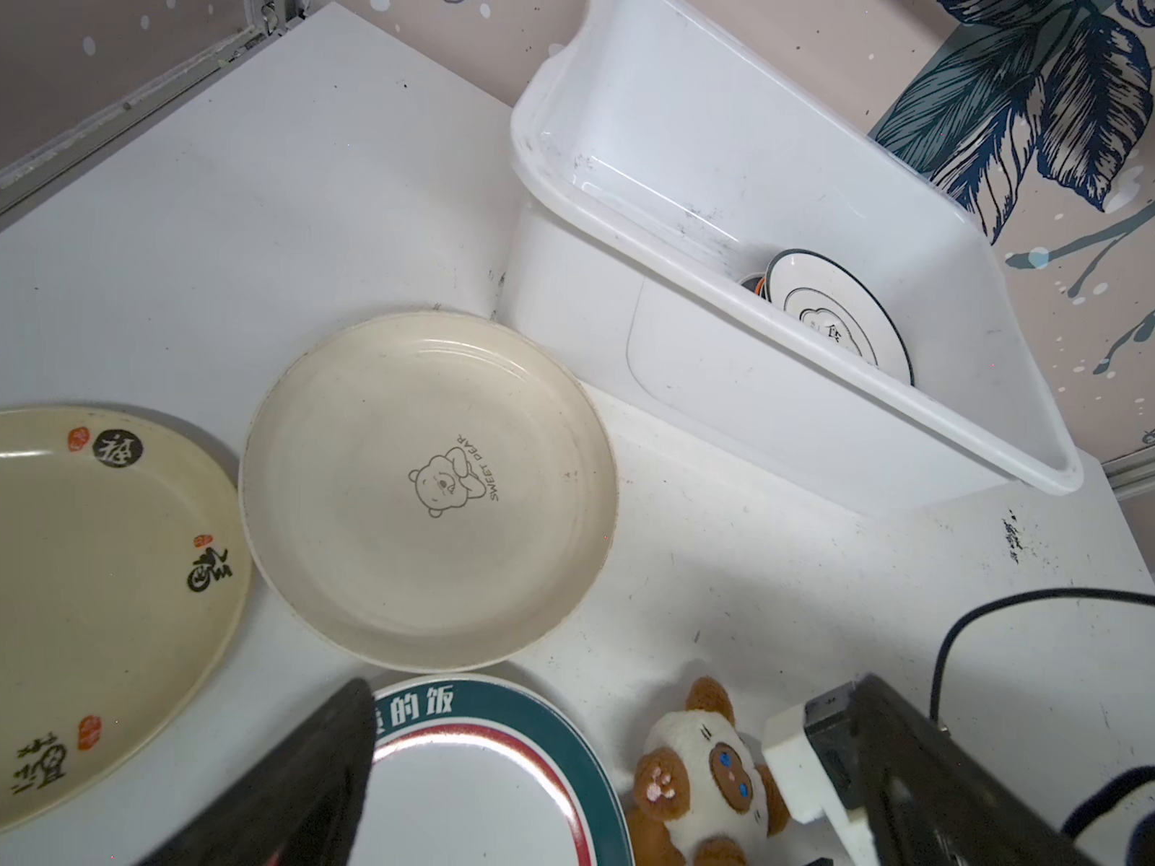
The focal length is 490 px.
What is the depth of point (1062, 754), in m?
0.411
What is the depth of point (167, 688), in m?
0.195
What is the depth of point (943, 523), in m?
0.488
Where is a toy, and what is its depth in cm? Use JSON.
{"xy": [708, 780], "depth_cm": 24.3}
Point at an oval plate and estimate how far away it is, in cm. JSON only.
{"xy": [71, 600], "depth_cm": 19.8}
